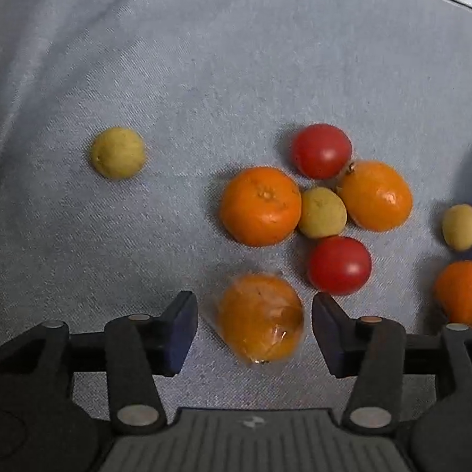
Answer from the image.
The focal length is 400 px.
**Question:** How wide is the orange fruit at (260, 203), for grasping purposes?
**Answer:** About 3.9 centimeters

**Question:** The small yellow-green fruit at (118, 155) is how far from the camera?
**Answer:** About 17.9 centimeters

